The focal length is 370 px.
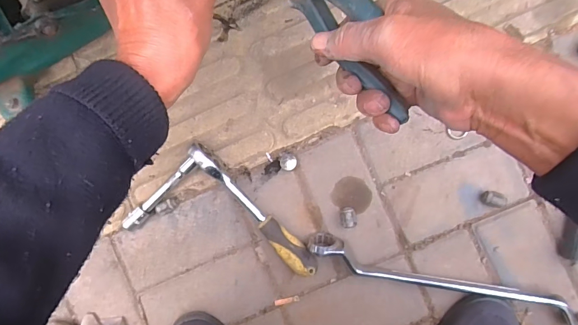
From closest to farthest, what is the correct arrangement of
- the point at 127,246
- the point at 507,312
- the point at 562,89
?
the point at 562,89 → the point at 507,312 → the point at 127,246

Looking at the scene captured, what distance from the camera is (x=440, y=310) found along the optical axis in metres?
0.526

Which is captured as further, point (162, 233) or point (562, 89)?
point (162, 233)

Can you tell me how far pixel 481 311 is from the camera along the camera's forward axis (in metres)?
0.478

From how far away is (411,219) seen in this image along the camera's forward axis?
0.532m

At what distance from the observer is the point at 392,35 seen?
0.656 ft

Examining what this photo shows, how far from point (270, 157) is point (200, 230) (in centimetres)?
15.1

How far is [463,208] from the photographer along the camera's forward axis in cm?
52.7

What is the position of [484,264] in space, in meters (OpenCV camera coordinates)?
(0.278, 0.144, 0.521)

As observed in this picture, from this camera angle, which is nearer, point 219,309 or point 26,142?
point 26,142

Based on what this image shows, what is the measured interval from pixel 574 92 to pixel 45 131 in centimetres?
26.4

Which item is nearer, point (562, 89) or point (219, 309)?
point (562, 89)

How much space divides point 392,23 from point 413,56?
23 millimetres

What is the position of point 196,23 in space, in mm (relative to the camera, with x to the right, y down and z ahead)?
(-60, -91, 239)

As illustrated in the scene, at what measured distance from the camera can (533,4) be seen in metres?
0.530

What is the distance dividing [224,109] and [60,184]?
0.373 m

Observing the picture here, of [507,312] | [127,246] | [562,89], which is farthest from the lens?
[127,246]

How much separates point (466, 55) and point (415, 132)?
0.361m

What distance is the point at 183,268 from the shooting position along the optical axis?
0.551 meters

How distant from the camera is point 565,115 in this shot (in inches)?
6.94

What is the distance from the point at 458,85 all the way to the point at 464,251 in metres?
0.409

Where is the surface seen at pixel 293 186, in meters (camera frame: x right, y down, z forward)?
(0.006, 0.035, 0.546)

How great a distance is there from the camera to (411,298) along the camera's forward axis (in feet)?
1.744
